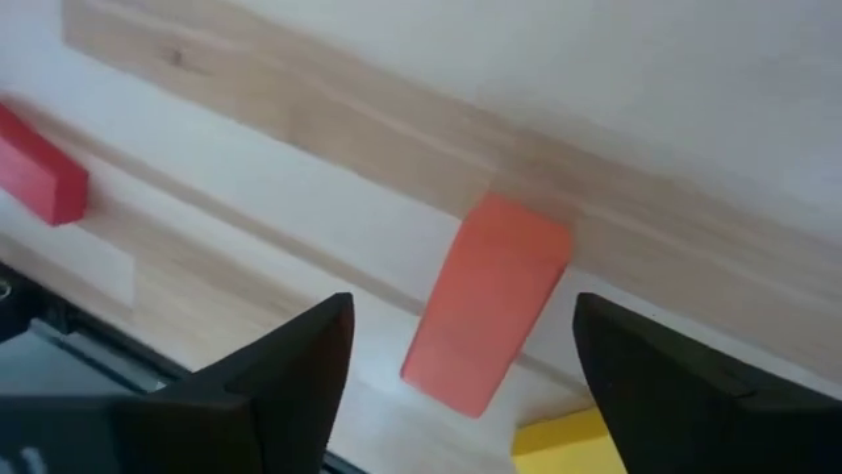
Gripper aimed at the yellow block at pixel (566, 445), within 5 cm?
No.
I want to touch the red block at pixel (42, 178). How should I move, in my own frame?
Left by 17.2 cm, up by 1.8 cm, forward by 8.0 cm.
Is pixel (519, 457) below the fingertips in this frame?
Yes.
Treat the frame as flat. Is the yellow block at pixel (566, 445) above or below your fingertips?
Below.
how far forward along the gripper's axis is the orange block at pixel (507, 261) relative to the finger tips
Around 0.9 cm.
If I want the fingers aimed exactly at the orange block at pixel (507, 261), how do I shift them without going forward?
Right by 1.1 cm, up by 1.1 cm.
